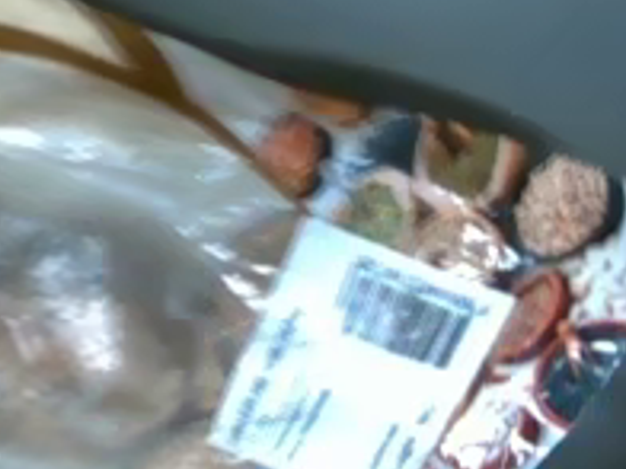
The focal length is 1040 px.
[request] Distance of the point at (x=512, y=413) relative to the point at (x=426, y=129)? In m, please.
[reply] 0.055 meters
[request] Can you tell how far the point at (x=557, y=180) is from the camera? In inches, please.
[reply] 7.8 inches
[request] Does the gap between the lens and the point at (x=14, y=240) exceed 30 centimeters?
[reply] no
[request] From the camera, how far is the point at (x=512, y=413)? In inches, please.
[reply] 8.1 inches
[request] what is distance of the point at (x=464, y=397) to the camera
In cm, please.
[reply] 20.1 centimeters
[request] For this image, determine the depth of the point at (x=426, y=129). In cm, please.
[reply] 19.4 centimeters
